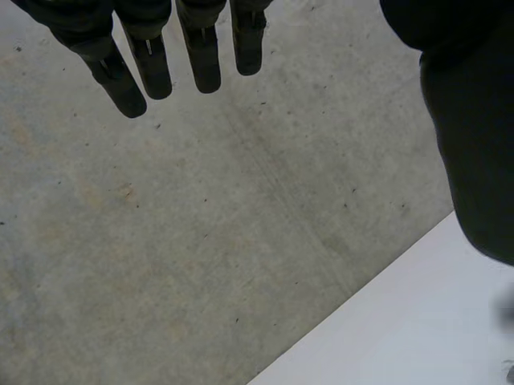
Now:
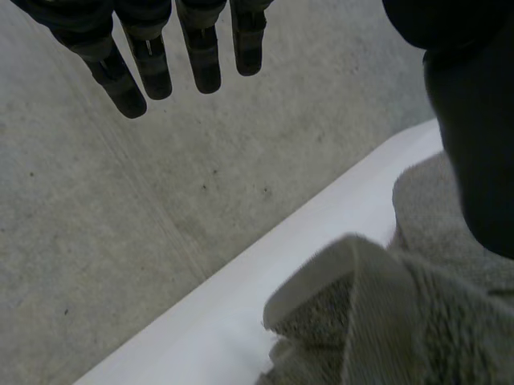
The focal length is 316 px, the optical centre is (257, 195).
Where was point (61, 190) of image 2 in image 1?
[228, 213]
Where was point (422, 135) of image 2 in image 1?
out of view
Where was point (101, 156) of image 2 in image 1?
[257, 181]
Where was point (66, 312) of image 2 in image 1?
[237, 320]
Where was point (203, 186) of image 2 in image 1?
[344, 205]
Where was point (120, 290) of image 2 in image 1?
[278, 302]
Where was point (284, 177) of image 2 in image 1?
[421, 192]
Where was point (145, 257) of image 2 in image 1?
[298, 273]
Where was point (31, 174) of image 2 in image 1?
[205, 200]
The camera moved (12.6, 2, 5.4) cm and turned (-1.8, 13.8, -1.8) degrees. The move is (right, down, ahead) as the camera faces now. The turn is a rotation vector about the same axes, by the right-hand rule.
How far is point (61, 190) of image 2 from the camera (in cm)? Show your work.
Same point in image 1: (228, 213)
Lens distortion: small
Corrected for the turn = (228, 213) rotated by (1.8, -13.8, 1.8) degrees = (148, 201)
Parallax in x = 148 - 61 = 87 px
Pixels from centre = 148 - 257 = -109 px
Depth = (focal length * move right - pixels from centre * move ahead) / parallax = (316 * 12.6 - (-109) * 5.4) / 87 = (3981.6 - (-588.6)) / 87 = 4570.2 / 87 = 52.5 cm
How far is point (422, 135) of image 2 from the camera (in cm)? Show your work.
Same point in image 1: out of view, so can't triangulate
Depth ≈ 73.4 cm
